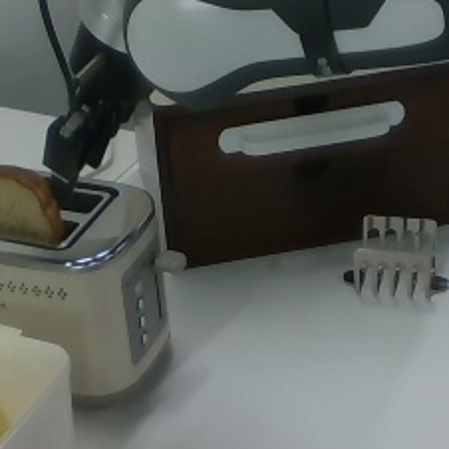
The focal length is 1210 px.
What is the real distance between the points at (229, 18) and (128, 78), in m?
0.21
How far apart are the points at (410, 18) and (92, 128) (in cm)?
36.2
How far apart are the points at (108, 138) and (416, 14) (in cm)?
42.5
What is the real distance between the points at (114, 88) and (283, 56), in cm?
23.9
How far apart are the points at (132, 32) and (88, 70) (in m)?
0.17
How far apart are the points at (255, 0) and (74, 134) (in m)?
0.27
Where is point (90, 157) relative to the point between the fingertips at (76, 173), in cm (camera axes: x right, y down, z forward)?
1.1, -1.5, 1.5
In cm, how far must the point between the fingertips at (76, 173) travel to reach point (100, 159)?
2.6
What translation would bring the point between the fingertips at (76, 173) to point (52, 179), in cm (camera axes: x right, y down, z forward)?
-1.7, 0.7, -3.6
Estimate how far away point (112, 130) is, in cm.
105.5
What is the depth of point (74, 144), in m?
0.95
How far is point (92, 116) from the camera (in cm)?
96.7
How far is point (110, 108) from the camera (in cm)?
98.5
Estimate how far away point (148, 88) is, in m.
0.96
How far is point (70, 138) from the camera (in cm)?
95.6
